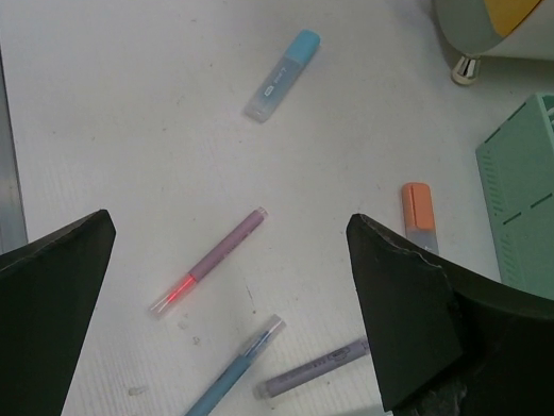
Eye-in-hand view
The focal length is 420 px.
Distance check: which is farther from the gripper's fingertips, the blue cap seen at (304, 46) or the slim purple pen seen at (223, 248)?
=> blue cap
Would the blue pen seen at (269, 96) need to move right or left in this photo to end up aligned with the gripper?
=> left
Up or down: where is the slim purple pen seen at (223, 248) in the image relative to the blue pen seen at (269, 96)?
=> down
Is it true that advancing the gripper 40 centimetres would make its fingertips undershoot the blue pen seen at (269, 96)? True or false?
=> False
